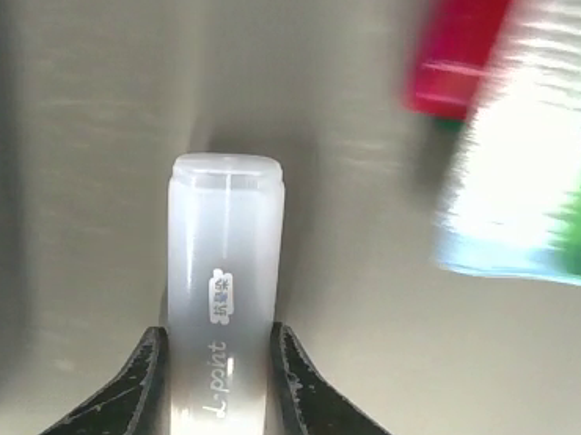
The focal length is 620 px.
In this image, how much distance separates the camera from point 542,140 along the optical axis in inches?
4.60

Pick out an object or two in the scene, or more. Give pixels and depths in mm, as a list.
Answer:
- blue-and-white plastic marker (225, 236): 120 mm

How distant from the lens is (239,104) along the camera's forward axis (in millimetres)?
131

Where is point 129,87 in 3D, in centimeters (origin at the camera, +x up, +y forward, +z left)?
(2.7, 12.8, 3.4)

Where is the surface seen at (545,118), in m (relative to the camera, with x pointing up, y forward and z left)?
(0.018, 0.115, -0.046)

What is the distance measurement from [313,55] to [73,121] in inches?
2.07

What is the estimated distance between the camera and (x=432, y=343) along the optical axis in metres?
0.160

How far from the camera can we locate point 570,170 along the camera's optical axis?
119 mm

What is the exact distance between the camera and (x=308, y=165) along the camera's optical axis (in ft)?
0.452

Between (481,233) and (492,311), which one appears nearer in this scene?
(481,233)

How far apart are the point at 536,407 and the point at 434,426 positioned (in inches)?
1.10

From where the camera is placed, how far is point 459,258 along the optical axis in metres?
0.127

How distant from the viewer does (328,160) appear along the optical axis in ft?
0.451

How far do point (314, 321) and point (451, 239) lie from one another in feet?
0.149

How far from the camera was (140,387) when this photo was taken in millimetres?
99

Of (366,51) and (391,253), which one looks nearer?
(366,51)

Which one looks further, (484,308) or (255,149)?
(484,308)
